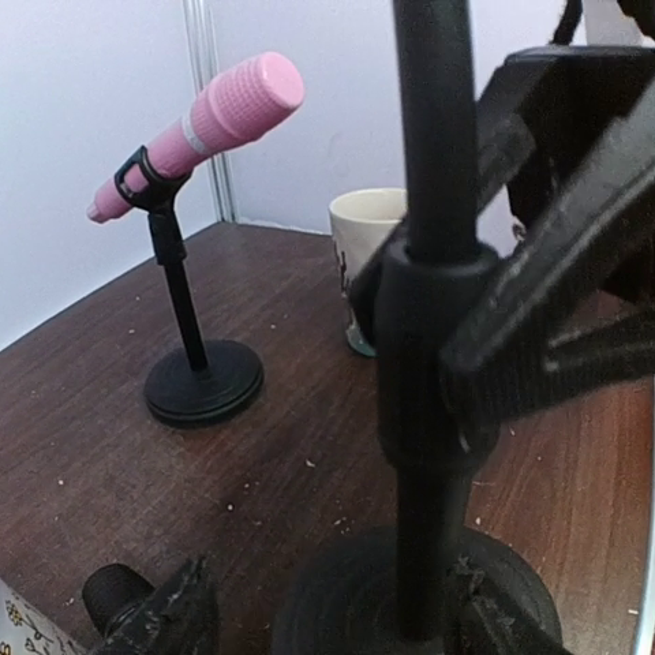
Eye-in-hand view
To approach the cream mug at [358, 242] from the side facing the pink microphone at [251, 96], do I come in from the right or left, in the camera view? left
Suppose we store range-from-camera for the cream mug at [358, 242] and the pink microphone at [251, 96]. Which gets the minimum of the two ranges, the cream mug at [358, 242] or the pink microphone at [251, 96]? the pink microphone
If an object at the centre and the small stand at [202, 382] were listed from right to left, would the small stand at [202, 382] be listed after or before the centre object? after
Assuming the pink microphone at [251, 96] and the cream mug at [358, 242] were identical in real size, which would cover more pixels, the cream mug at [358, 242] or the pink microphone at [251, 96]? the pink microphone
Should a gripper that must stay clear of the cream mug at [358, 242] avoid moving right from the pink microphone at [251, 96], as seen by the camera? yes
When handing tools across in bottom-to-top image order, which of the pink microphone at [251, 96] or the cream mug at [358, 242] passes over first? the cream mug
